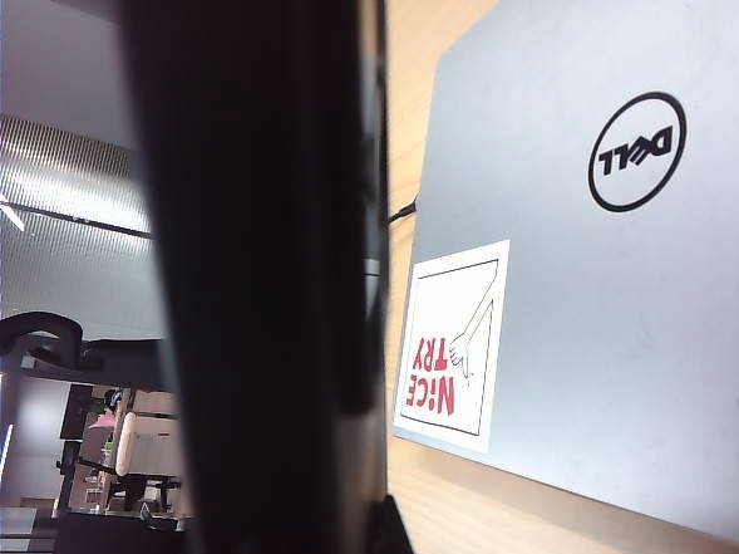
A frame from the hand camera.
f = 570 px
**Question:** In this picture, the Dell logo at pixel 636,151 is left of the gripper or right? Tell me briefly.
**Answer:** Right.

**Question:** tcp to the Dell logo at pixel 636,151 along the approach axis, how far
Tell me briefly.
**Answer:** The Dell logo at pixel 636,151 is 0.128 m ahead.

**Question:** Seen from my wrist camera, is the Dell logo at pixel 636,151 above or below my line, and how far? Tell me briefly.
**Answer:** Offset is 0.024 m up.

